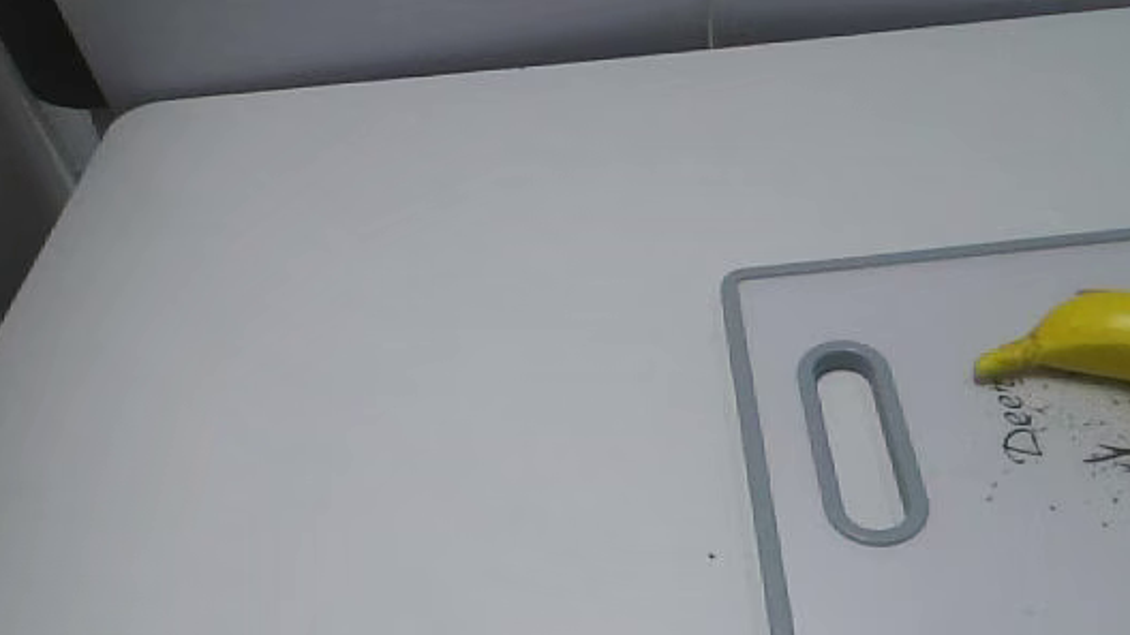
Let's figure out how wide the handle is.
Maybe 4.0 centimeters.

